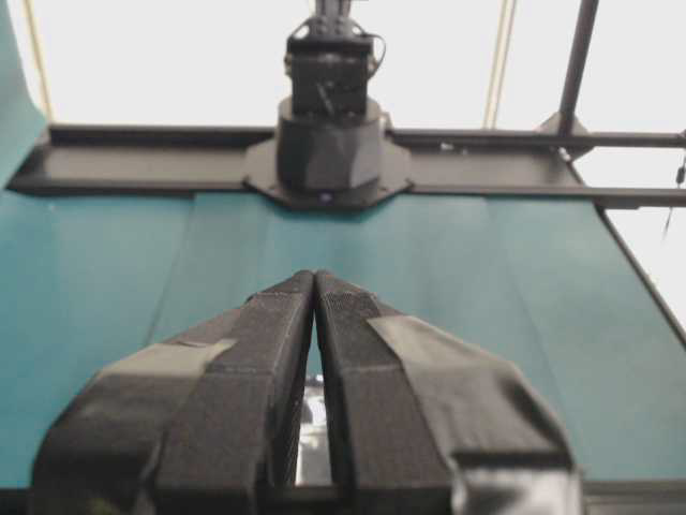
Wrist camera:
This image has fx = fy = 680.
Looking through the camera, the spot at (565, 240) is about 71 cm away.
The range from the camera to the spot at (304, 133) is 73 cm.
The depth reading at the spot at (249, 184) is 78 cm.
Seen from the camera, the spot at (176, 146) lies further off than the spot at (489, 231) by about 18 cm.
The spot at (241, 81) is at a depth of 103 cm.
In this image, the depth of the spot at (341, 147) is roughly 74 cm.
